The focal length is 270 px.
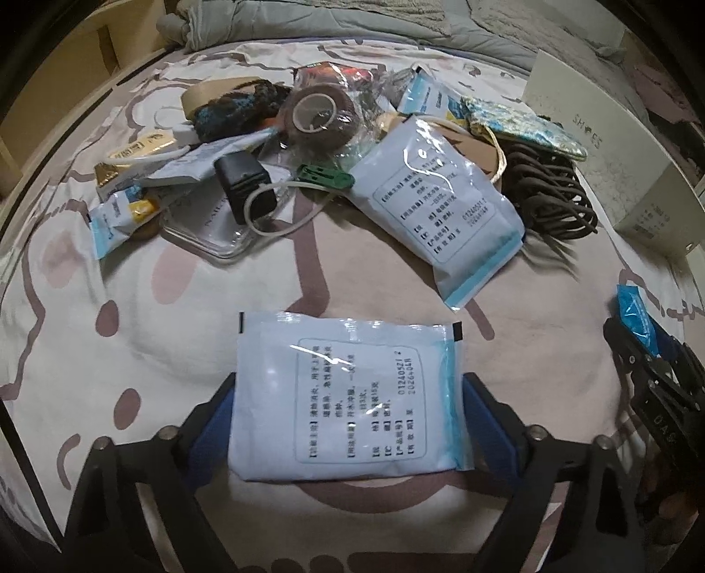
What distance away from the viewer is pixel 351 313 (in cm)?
12.0

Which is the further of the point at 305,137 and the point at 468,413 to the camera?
the point at 305,137

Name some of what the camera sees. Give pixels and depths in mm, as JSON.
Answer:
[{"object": "patterned sheet", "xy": [132, 309], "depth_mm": 111}, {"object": "pale blue-white sachet", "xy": [348, 397], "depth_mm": 90}]

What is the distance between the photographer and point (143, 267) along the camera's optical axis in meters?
0.12

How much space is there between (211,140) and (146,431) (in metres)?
0.21

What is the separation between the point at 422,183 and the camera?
12.4 cm

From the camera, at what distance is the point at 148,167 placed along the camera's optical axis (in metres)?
0.14

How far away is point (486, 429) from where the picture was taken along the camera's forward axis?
78 millimetres

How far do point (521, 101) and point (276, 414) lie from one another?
1.719 ft

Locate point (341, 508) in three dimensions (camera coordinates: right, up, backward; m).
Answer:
(-0.003, -0.077, -0.080)

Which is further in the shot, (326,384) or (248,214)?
(248,214)

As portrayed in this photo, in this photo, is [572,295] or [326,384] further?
[572,295]

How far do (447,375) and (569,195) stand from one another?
0.453 ft

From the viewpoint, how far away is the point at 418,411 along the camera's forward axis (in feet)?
0.30

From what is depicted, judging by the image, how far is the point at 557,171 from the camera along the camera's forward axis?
13.0cm

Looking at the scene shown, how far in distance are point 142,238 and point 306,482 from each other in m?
0.16

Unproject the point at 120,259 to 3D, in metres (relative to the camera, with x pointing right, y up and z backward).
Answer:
(-0.145, 0.027, -0.123)

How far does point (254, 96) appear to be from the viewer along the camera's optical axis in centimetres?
16.2
